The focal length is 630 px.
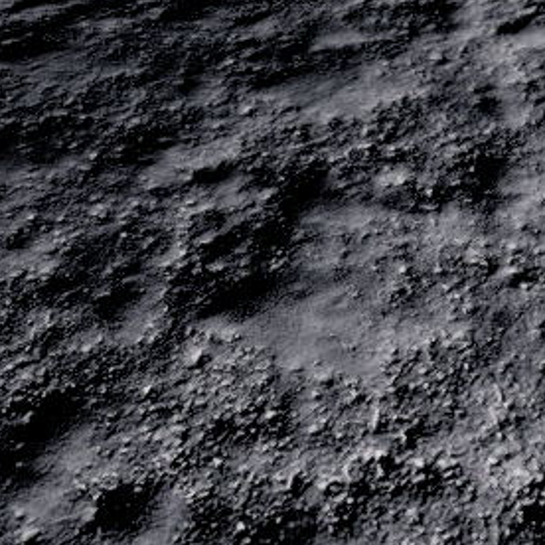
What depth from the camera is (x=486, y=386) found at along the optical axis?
20.5ft

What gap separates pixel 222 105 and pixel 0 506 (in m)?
5.94

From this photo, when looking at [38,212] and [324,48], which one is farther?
[324,48]

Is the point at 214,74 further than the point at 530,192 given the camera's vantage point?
Yes

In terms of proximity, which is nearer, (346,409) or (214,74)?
(346,409)

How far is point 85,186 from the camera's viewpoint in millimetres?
7498

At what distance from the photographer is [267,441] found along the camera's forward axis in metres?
5.67

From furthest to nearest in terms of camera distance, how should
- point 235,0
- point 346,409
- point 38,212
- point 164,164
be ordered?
point 235,0 → point 164,164 → point 38,212 → point 346,409

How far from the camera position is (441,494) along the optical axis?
5.56 meters

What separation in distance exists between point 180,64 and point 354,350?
216 inches

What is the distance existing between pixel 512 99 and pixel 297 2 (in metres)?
4.09

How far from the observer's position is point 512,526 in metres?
5.47

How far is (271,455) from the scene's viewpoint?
18.4 feet

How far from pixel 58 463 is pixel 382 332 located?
10.5 feet

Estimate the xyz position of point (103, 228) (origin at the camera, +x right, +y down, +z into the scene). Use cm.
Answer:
(-196, -52, 709)

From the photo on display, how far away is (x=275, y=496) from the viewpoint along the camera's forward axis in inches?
212

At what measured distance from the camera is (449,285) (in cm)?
698

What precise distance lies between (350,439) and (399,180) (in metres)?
3.46

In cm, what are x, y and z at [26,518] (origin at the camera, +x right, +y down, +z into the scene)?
(-193, 189, 499)

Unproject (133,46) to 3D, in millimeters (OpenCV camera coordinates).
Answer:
(-2253, -3705, 9702)

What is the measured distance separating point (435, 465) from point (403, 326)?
133 centimetres

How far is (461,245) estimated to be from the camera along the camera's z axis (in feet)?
24.2

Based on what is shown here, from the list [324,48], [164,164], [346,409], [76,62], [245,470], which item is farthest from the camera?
[324,48]
